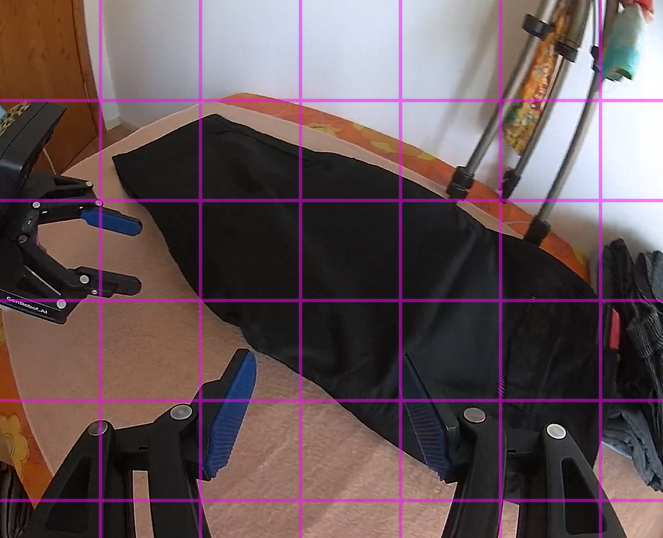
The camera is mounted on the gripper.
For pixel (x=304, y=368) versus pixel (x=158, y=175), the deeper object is pixel (x=158, y=175).
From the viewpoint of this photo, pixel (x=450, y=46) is 29.0 centimetres away.
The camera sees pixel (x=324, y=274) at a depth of 23.5 centimetres.
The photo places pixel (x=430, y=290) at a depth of 23.9 centimetres.
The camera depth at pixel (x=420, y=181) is 36.1 centimetres.
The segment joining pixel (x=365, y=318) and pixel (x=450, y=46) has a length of 35.9 centimetres.
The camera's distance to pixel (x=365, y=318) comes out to 21.2 centimetres.
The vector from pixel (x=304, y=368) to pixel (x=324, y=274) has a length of 8.4 centimetres.
